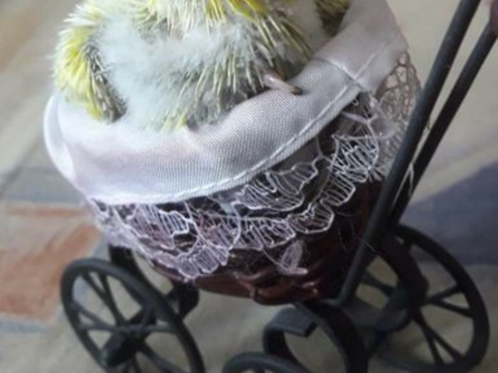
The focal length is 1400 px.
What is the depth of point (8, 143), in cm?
53.9
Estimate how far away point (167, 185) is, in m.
0.38
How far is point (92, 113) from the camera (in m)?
0.39
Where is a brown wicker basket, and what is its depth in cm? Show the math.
Pixel: (312, 261)
Edge pixels: (171, 280), (378, 193)
Size in pixels = sqrt((378 - 171)**2 + (280 - 193)**2) = 225 px
Actual size ~ 6.4 cm
Distance from the camera = focal length * actual size / size in pixels = 1400 * 6.4 / 225 = 39.8 cm
